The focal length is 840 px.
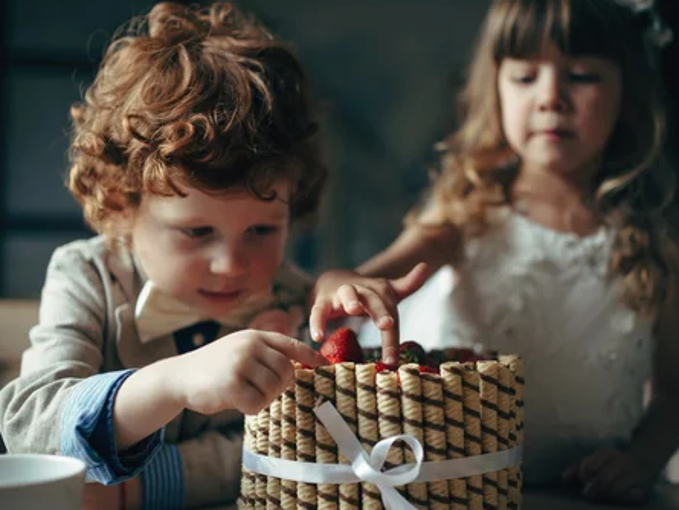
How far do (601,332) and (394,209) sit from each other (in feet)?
8.64

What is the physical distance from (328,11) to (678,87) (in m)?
1.81

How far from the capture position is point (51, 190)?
279 cm

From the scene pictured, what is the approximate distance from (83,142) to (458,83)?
83 centimetres

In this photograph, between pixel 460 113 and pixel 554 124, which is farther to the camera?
pixel 460 113

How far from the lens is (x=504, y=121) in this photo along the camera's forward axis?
3.62ft

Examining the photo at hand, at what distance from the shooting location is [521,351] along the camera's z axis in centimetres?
110

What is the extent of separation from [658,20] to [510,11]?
0.75ft

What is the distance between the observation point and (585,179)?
44.7 inches

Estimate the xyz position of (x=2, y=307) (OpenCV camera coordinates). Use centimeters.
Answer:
(-49, 8, 123)

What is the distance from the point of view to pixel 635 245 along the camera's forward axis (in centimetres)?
111

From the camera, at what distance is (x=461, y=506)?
2.20 feet

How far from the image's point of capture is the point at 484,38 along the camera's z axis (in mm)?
1157

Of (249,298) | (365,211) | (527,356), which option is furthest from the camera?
(365,211)

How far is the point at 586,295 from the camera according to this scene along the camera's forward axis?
112 cm

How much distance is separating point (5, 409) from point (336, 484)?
0.33m

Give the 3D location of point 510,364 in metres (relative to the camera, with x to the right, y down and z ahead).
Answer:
(0.15, 0.10, 0.73)

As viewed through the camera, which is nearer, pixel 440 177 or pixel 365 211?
pixel 440 177

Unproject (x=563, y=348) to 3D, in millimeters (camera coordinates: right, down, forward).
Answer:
(299, 125, 1108)

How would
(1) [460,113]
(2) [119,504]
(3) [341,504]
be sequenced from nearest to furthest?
(3) [341,504] < (2) [119,504] < (1) [460,113]

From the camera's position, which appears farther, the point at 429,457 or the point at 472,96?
the point at 472,96

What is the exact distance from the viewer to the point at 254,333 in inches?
26.1

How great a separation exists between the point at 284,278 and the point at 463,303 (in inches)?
10.2
